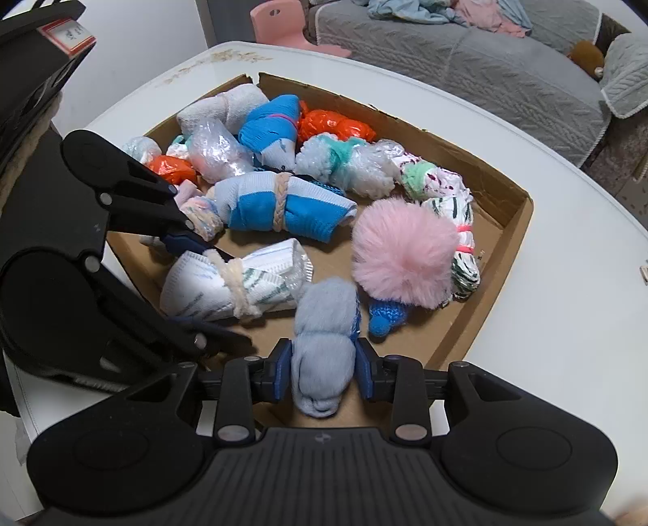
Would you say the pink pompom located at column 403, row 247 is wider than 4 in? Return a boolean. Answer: false
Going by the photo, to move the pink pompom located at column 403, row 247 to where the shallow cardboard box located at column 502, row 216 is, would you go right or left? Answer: right
